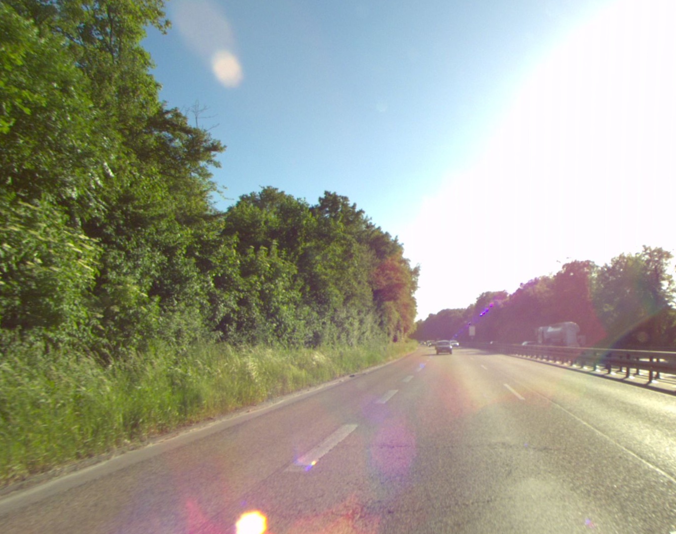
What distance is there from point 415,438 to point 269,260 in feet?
54.5

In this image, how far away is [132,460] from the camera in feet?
24.0

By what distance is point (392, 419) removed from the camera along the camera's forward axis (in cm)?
918

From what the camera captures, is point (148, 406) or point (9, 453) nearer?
point (9, 453)

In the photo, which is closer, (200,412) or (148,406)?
(148,406)

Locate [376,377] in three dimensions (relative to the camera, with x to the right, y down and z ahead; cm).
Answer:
(182, 500, 2038)

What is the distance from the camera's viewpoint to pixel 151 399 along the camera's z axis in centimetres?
887

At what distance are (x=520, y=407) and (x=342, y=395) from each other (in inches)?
239

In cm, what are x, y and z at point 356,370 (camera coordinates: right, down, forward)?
(105, 522, 2290)

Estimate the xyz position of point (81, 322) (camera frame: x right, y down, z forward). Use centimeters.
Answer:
(-505, 125, 1081)

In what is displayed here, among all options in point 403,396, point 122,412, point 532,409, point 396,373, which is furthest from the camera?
point 396,373

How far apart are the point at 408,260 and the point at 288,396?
157 ft

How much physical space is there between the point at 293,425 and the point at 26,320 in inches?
208

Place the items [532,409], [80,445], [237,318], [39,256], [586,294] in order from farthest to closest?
[586,294], [237,318], [39,256], [532,409], [80,445]

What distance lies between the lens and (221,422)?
10.0 metres

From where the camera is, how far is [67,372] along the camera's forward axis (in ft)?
30.5

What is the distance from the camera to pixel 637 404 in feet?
28.5

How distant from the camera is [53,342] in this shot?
407 inches

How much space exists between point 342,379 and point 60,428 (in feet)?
45.2

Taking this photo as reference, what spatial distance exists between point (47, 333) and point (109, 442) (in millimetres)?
3929

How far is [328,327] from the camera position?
2850 cm

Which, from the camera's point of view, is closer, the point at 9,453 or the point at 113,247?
the point at 9,453

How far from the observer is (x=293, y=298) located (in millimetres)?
23665
